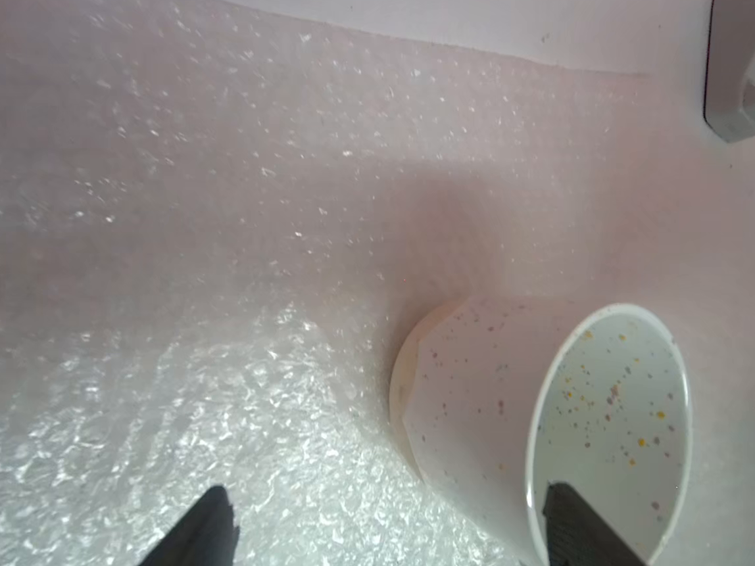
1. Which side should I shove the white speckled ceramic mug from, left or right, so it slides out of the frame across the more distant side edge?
right
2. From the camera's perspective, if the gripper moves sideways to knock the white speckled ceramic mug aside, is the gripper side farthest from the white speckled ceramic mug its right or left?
left
